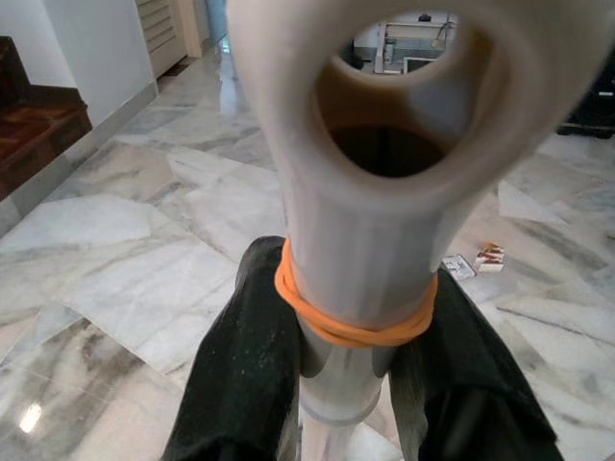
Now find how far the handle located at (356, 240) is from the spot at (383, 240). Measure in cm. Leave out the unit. 0.5
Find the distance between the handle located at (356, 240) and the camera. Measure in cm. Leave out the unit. 7.8
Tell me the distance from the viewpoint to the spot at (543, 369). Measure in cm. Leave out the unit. 87.8
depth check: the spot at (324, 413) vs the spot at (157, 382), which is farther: spot at (157, 382)
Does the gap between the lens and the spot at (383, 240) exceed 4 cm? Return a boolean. True
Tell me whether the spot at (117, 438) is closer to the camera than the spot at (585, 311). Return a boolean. True
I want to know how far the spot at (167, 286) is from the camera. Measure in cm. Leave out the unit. 106.6
